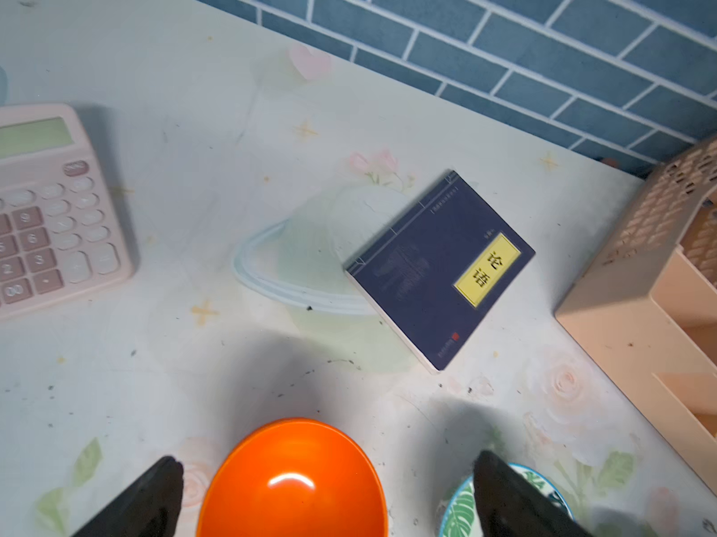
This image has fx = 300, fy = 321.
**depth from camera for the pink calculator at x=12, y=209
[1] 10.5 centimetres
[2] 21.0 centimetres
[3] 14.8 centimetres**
[2]

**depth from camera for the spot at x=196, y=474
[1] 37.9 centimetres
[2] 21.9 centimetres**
[2]

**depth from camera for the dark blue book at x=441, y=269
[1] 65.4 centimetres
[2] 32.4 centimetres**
[2]

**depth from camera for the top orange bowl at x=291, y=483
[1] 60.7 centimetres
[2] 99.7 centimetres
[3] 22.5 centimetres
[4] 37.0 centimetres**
[3]

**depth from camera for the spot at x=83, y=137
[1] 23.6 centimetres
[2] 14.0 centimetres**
[1]

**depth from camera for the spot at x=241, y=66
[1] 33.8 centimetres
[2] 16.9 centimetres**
[1]

